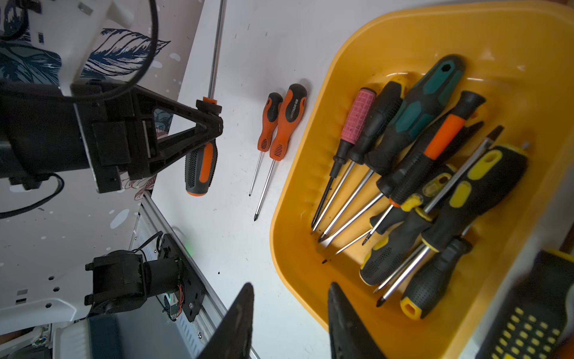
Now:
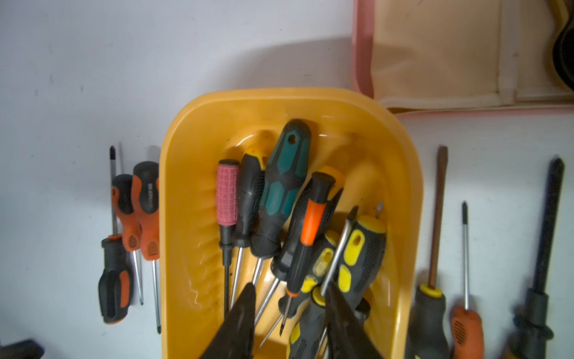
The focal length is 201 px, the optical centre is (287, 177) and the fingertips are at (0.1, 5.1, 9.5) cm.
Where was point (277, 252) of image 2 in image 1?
[388, 171]
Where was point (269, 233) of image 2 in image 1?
[389, 150]
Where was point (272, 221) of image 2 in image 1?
[396, 138]
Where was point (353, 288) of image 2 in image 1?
[467, 205]
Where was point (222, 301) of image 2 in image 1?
[316, 207]
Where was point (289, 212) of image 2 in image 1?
[415, 137]
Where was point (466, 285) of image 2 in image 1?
out of view
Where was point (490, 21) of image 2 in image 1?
out of view
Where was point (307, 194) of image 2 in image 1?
[447, 115]
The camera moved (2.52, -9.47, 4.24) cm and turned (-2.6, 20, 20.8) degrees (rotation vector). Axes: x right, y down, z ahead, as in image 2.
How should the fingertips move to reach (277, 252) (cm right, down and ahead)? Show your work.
Same point in image 1: (388, 171)
Lens distortion: small
Without the rotation = (388, 171) rotated by (2.6, -20, -20.8) degrees = (303, 143)
Parallax in y = 143 - 252 = -109 px
Pixels from centre = 143 - 177 = -34 px
Depth = (focal length * move down - pixels from centre * move ahead) / parallax = (201 * (-9.47) - (-34) * 4.24) / (-109) = (-1903.47 - (-144.16)) / (-109) = -1759.31 / (-109) = 16.1 cm
Right of the camera ≈ -0.8 cm
Down from the camera ≈ 5.5 cm
Offset = (right, down, depth) - fingertips = (-0.8, 5.5, 16.1) - (0.1, 5.1, 9.5) = (-0.9, 0.4, 6.6) cm
Would closing now pinch that exact spot? no
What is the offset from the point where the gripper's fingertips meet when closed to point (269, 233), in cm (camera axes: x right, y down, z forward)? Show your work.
Same point in image 1: (389, 150)
Lens distortion: small
Without the rotation = (389, 150) rotated by (2.6, -20, -20.8) degrees = (297, 124)
Parallax in y = 124 - 233 = -109 px
Pixels from centre = 124 - 177 = -53 px
Depth = (focal length * move down - pixels from centre * move ahead) / parallax = (201 * (-9.47) - (-53) * 4.24) / (-109) = (-1903.47 - (-224.72)) / (-109) = -1678.75 / (-109) = 15.4 cm
Right of the camera ≈ -1.4 cm
Down from the camera ≈ 3.9 cm
Offset = (right, down, depth) - fingertips = (-1.4, 3.9, 15.4) - (0.1, 5.1, 9.5) = (-1.5, -1.2, 5.9) cm
Would closing now pinch that exact spot? no
